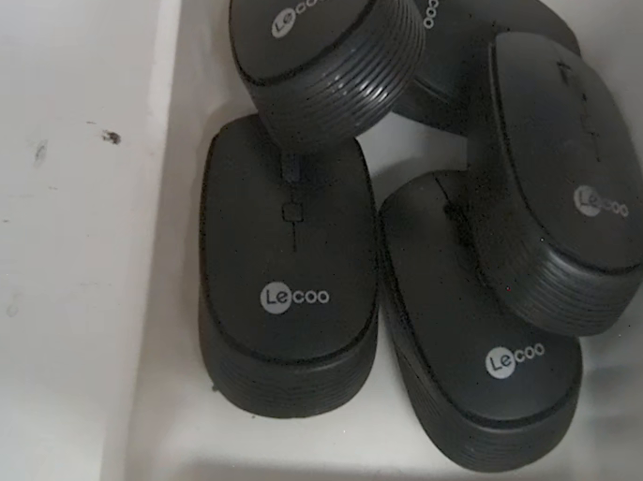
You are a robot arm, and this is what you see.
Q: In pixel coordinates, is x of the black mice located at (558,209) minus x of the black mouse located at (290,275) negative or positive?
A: positive
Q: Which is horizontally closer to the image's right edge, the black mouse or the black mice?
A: the black mice
